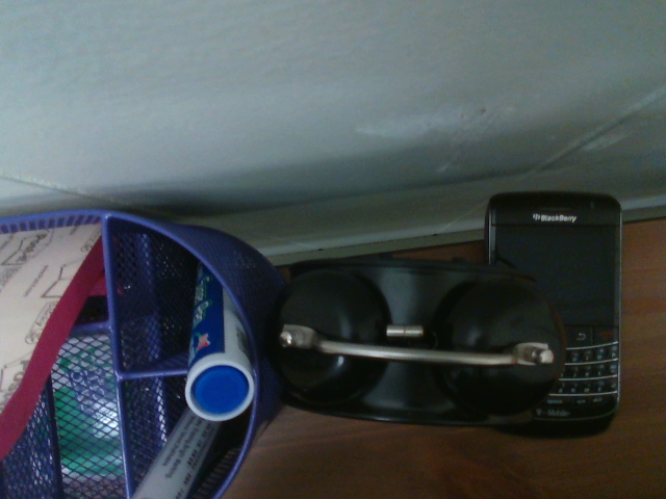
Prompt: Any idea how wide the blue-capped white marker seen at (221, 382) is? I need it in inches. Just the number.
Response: 0.7

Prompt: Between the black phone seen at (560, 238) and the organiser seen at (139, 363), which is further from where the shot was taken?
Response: black phone

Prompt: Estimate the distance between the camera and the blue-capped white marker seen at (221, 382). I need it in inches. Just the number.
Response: 6.3

